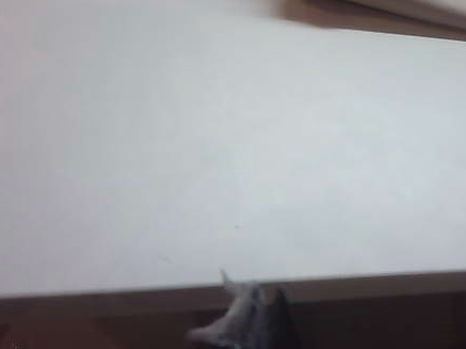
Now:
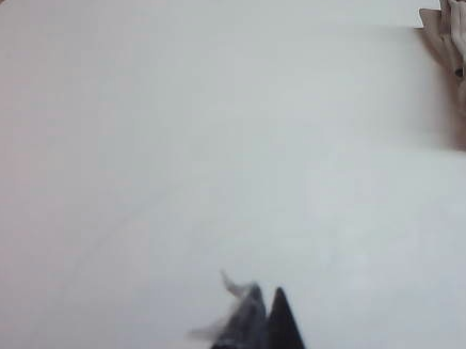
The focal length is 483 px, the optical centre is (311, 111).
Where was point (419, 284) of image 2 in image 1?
[227, 146]
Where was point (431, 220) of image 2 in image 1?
[247, 86]
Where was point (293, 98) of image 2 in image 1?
out of view
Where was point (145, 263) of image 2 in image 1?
out of view
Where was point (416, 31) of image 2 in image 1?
out of view
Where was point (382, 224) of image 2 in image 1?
[194, 91]
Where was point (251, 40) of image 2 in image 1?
out of view
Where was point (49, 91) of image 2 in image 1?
out of view
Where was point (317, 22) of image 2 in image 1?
out of view
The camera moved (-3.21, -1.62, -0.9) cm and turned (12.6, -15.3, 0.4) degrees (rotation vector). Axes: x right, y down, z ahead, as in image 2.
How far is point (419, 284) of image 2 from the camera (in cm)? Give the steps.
Same point in image 1: (227, 146)
Lens distortion: small
With the camera's turn undone = (227, 146) rotated by (-12.6, 15.3, -0.4) degrees = (357, 256)
Disparity in x = 357 - 419 = -62 px
Pixels from centre = 357 - 311 = 46 px
Depth = (focal length × move right - pixels from centre × move ahead) / disparity = (483 × (-3.21) - 46 × (-0.9)) / (-62) = (-1550.43 - (-41.4)) / (-62) = -1509.03 / (-62) = 24.3 cm
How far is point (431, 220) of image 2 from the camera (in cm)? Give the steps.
Same point in image 1: (247, 86)
Lens distortion: small
With the camera's turn undone = (247, 86) rotated by (-12.6, 15.3, -0.4) degrees = (377, 194)
Disparity in x = 377 - 431 = -54 px
Pixels from centre = 377 - 311 = 66 px
Depth = (focal length × move right - pixels from centre × move ahead) / disparity = (483 × (-3.21) - 66 × (-0.9)) / (-54) = (-1550.43 - (-59.4)) / (-54) = -1491.03 / (-54) = 27.6 cm
